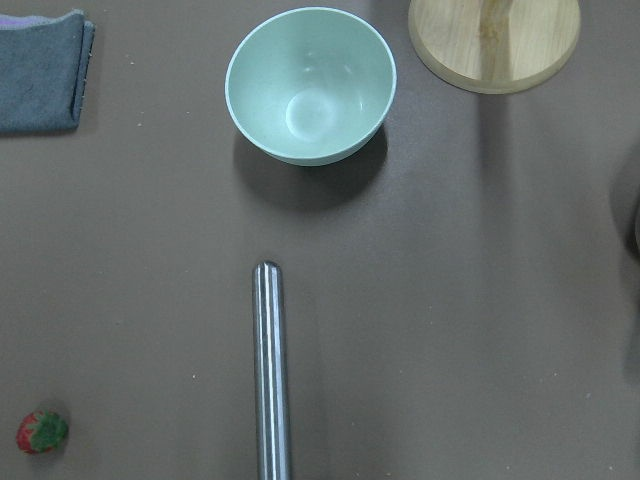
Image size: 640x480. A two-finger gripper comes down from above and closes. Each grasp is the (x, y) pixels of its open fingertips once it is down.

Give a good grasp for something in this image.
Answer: [[22, 411], [76, 452]]

